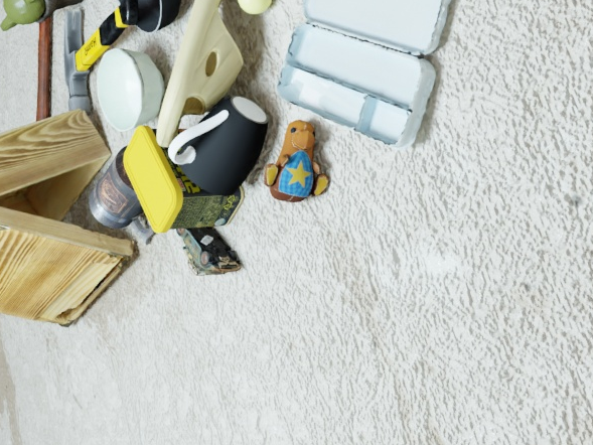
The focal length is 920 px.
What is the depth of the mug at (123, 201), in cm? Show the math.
Edges: (117, 152), (147, 243)
True size ≈ 13.4 cm
Size in the image = √((147 - 117)² + (243 - 152)²) = 96 px
Distance from the camera = focal length × true size / size in the image = 920 × 13.4 / 96 = 128.4 cm
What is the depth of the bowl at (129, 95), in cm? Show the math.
Edges: (126, 49), (126, 132)
True size ≈ 11.7 cm
Size in the image = 132 - 49 = 83 px
Distance from the camera = focal length × true size / size in the image = 920 × 11.7 / 83 = 129.7 cm
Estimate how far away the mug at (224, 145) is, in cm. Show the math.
Edges: (189, 180), (261, 107)
True size ≈ 11.9 cm
Size in the image = √((261 - 189)² + (180 - 107)²) = 103 px
Distance from the camera = focal length × true size / size in the image = 920 × 11.9 / 103 = 106.3 cm
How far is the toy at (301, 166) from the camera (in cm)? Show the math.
Edges: (296, 120), (296, 202)
True size ≈ 9.1 cm
Size in the image = 202 - 120 = 82 px
Distance from the camera = focal length × true size / size in the image = 920 × 9.1 / 82 = 102.1 cm
